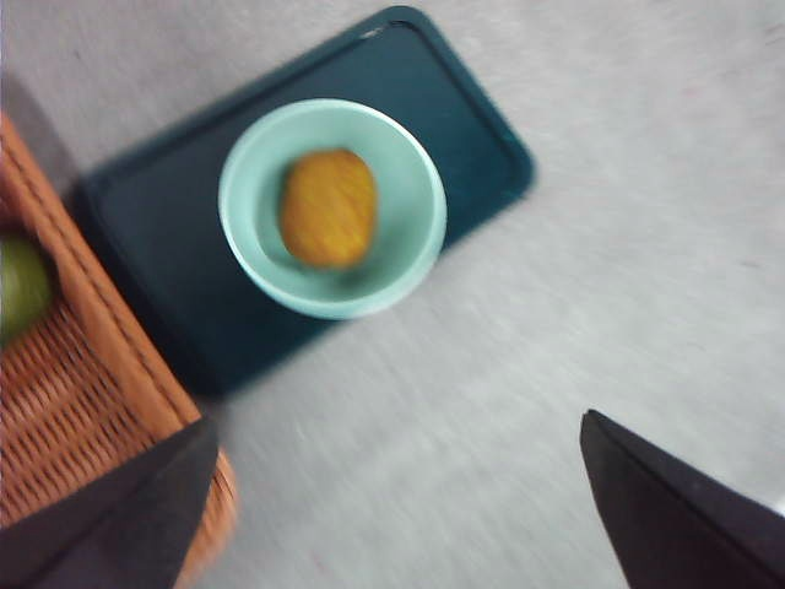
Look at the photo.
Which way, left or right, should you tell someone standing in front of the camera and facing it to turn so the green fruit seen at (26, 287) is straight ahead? Right
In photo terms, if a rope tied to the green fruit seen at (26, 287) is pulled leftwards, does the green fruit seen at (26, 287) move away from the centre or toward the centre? Away from the centre
